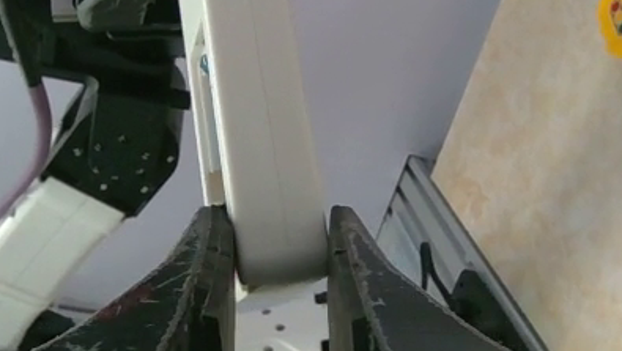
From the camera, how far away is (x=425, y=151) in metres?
0.803

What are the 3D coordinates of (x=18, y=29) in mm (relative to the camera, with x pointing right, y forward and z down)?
(-131, 299, -66)

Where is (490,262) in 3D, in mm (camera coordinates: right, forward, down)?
(157, 605, 75)

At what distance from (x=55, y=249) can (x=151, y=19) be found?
0.213m

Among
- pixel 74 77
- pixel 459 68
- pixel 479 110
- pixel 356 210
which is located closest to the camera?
pixel 74 77

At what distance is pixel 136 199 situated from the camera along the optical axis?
37.6 cm

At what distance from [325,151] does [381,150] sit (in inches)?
2.64

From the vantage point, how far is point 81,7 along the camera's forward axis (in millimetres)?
216

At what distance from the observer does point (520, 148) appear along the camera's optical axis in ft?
1.929

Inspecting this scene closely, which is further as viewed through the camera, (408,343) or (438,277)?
(438,277)

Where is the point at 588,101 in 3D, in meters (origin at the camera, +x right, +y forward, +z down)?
(0.209, 0.513, -0.056)

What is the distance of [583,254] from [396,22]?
0.338 metres

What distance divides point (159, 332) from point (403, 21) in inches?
26.81

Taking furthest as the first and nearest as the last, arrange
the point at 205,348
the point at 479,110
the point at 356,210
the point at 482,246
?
the point at 356,210 > the point at 479,110 > the point at 482,246 > the point at 205,348

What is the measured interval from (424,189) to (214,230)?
0.637 metres

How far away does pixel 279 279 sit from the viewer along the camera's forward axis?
13.5 cm

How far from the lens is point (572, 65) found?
1.761 ft

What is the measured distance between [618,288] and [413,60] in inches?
14.56

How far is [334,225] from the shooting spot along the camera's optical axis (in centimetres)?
12.9

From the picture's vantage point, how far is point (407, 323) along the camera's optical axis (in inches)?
3.36

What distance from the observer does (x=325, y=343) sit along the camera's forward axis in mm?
480

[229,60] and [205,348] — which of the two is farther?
[229,60]

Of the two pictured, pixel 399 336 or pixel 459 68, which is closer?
pixel 399 336
